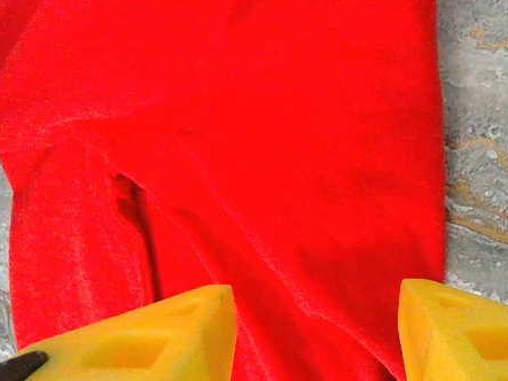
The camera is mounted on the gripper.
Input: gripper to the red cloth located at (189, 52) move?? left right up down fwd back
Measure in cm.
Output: Left by 5.0 cm / up by 2.4 cm / forward by 10.9 cm
